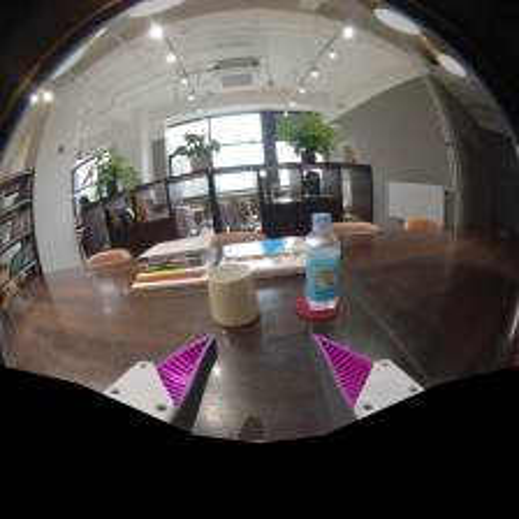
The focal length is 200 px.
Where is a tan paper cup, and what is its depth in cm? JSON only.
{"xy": [232, 297], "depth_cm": 32.7}
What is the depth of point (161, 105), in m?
4.139
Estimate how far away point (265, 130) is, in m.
5.319
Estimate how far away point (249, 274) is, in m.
0.342
